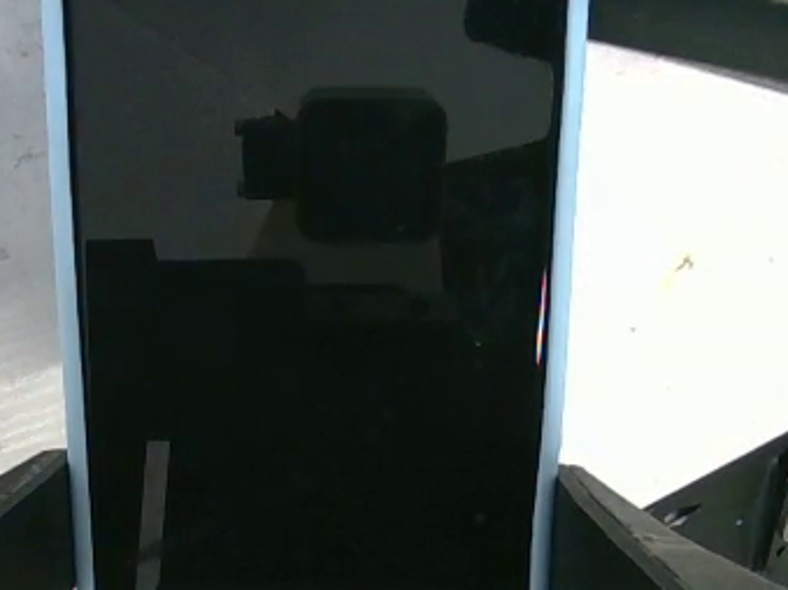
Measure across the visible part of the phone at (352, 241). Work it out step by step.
Real size ≈ 6.1 cm
Opposite edges: (75, 241), (549, 241)
Apparent size = 549 - 75 = 474 px
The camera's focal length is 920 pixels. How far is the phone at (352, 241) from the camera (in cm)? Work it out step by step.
Depth = focal length × real size / apparent size = 920 × 6.1 / 474 = 11.8 cm
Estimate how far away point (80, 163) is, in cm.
11.6
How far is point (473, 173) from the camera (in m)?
0.117
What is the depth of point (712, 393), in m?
0.335
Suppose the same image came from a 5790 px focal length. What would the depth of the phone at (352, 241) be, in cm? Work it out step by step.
Depth = focal length × real size / apparent size = 5790 × 6.1 / 474 = 74.5 cm
